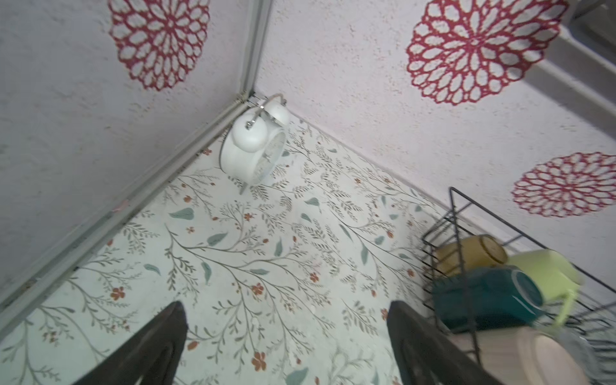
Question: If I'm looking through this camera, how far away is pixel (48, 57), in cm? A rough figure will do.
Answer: 19 centimetres

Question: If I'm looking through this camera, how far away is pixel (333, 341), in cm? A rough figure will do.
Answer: 29 centimetres

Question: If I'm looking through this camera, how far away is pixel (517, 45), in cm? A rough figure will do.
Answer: 35 centimetres

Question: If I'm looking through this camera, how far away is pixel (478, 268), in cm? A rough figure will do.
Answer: 31 centimetres

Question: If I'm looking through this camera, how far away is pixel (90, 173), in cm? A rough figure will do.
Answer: 28 centimetres

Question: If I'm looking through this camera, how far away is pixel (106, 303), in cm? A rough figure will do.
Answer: 24 centimetres

